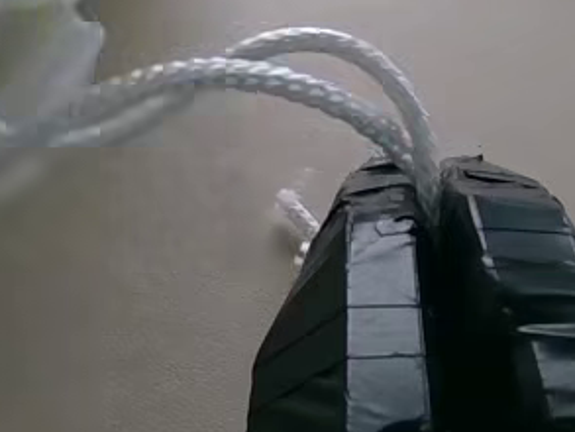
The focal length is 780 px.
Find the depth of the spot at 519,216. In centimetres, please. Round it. 7 cm or so.
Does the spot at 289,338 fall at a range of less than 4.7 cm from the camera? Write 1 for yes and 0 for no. 0
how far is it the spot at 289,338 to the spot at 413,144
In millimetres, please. Just about 28 mm.
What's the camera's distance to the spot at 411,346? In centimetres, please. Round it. Its depth is about 6 cm.
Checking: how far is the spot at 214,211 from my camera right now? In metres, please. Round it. 0.14 m, roughly.
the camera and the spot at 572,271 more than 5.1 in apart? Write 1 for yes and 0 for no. 0
